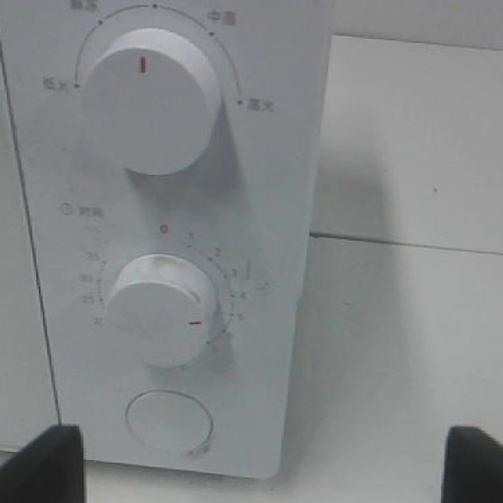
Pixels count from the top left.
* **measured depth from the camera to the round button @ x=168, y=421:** 27.8 cm
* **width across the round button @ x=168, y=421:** 3.6 cm
